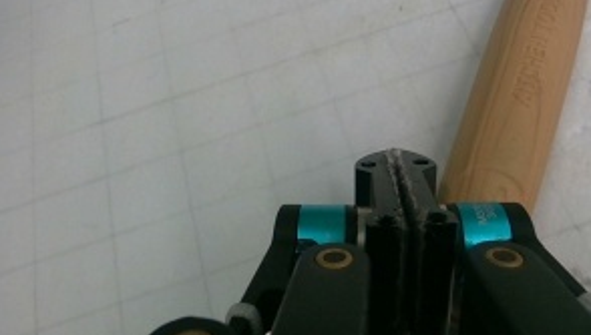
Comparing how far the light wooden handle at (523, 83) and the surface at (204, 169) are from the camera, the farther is the surface at (204, 169).
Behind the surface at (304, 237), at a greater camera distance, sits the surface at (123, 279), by 5 centimeters.
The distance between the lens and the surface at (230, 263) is 12 centimeters.
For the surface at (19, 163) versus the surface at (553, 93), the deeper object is the surface at (19, 163).
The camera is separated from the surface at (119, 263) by 13 centimeters.
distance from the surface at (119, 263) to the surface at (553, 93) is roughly 12 centimeters
